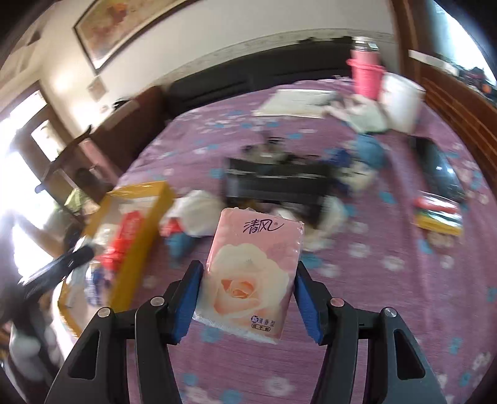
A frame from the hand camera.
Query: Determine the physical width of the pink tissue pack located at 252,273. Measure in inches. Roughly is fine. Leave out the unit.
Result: 2
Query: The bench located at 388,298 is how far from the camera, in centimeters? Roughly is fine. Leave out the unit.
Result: 14
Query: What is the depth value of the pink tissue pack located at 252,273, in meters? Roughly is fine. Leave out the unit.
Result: 0.10
